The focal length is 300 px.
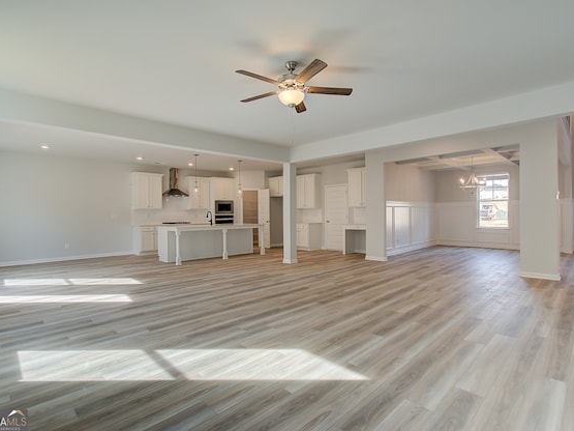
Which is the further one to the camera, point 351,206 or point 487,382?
point 351,206

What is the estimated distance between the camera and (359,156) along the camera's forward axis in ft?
28.2

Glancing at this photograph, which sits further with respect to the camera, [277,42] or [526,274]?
[526,274]

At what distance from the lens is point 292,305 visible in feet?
13.0

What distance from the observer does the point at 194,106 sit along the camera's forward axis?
4.55m

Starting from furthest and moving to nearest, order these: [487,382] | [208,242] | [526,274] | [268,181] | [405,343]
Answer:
[268,181] > [208,242] > [526,274] > [405,343] > [487,382]

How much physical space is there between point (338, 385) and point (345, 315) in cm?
145

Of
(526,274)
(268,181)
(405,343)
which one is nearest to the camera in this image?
(405,343)

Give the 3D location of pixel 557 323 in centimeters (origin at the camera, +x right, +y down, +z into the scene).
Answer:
(290, 116, 316)

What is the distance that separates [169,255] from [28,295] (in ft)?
10.9

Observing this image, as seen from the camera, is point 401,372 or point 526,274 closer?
point 401,372

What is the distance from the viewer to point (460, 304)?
12.7 feet

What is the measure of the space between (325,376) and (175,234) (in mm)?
6536

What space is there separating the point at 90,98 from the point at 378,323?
473cm

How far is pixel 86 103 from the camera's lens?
173 inches

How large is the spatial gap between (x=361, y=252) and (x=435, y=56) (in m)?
6.85

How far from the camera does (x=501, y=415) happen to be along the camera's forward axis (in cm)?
175

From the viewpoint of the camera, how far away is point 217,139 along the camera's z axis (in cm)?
618

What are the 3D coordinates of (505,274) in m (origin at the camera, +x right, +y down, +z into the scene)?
(4.20, 1.13, 5.71)

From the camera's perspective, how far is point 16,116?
4.04 metres

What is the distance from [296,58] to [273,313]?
2882 mm

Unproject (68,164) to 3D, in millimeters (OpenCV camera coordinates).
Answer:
(-6032, -1416, 8531)

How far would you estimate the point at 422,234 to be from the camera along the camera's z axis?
994cm
